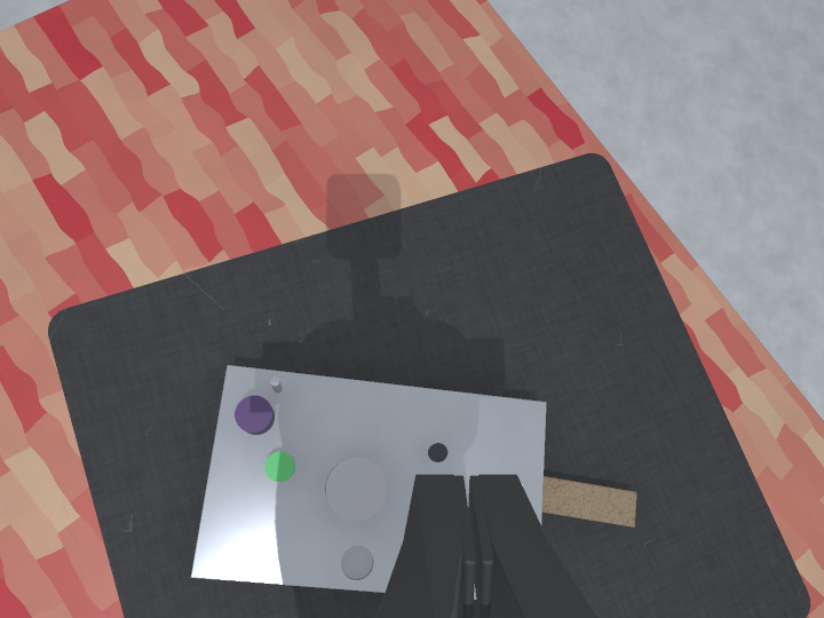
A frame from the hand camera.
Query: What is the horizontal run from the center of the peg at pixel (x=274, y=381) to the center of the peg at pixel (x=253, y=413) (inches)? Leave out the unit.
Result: 1
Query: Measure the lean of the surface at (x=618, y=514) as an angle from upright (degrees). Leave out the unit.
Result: 90
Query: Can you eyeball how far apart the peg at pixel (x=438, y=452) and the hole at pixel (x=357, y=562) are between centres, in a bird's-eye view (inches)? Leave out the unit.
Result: 3
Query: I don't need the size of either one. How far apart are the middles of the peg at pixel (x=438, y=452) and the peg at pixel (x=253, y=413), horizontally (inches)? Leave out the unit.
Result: 5
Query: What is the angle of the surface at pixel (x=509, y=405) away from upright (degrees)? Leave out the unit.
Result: 90
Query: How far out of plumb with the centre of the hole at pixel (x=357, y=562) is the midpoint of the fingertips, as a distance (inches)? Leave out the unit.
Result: 2
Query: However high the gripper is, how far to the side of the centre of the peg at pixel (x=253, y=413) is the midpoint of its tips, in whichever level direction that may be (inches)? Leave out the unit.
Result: 3
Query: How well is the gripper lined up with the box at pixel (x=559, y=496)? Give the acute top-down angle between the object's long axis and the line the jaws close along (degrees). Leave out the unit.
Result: 9
